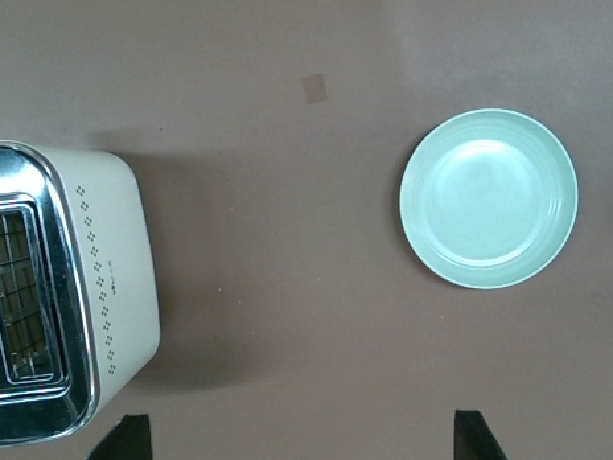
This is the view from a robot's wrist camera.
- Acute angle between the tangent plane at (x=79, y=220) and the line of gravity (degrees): 3 degrees
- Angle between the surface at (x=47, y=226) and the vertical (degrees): 82 degrees
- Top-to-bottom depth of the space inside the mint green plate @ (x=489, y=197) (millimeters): 13 mm
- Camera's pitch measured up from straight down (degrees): 7 degrees
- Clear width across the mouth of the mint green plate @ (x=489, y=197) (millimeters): 182 mm
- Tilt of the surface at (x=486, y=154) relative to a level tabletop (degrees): 3 degrees
